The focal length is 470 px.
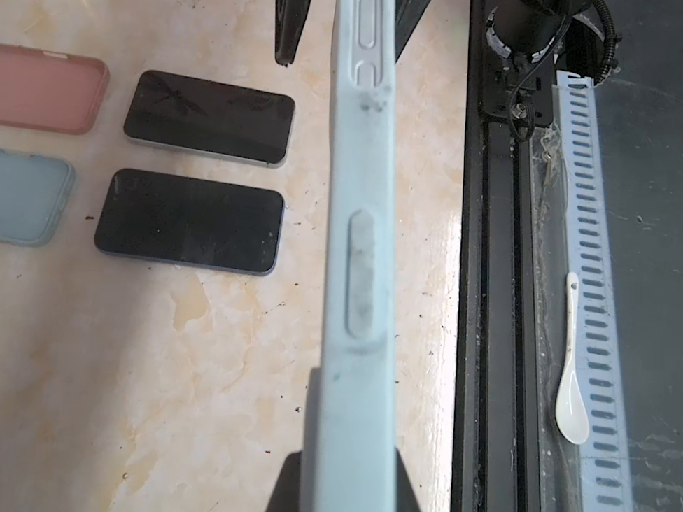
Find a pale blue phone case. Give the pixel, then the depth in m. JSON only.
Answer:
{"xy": [364, 173], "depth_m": 0.074}

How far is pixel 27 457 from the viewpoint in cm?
33.3

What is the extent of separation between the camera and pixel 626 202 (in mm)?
441

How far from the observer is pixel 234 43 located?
0.457 metres

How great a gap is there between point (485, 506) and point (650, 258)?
0.817ft

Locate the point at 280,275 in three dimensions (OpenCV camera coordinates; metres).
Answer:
(-0.050, 0.014, 0.390)

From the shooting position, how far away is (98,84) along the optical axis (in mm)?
424

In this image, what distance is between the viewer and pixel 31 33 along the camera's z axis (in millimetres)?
437

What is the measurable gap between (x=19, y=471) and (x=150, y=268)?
15.2 cm

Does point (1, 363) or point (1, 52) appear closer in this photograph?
point (1, 363)

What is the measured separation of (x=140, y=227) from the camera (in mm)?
381

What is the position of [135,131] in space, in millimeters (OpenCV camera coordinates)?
(-183, -104, 406)

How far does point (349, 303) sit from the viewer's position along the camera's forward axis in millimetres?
69

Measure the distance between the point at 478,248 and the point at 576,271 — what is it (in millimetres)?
85

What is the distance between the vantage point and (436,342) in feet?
1.270

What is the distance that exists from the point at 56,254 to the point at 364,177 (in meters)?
0.382

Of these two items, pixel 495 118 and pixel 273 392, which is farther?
pixel 495 118

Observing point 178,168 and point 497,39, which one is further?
point 497,39
